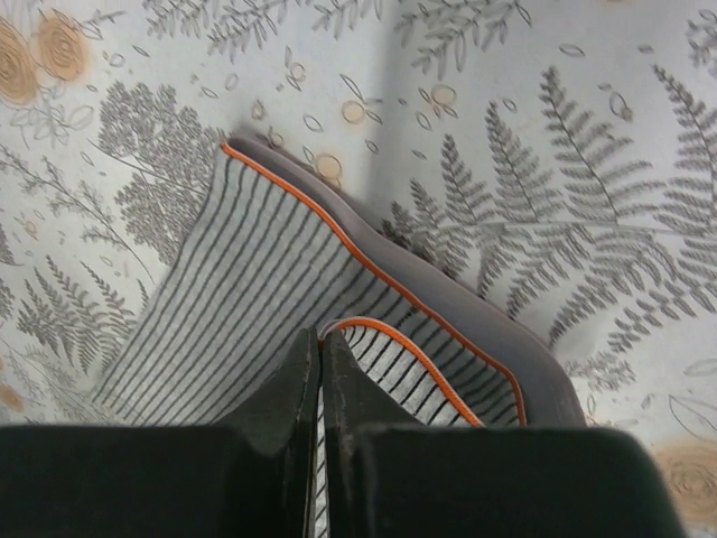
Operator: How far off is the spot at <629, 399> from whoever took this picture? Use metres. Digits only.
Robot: 0.194
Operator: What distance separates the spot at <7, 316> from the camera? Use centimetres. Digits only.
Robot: 32.8
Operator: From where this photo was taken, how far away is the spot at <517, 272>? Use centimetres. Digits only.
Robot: 18.8
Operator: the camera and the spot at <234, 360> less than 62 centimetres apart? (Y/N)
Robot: Y
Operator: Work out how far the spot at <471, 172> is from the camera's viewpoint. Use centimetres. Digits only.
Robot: 17.8
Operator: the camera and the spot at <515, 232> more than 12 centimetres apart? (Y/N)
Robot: Y
